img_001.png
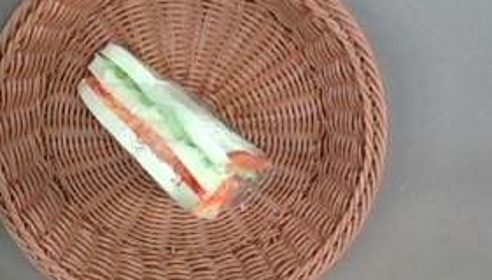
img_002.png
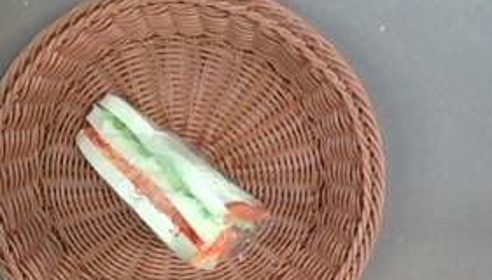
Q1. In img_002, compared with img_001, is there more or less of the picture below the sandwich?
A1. Less

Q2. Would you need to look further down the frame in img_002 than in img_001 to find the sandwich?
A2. Yes

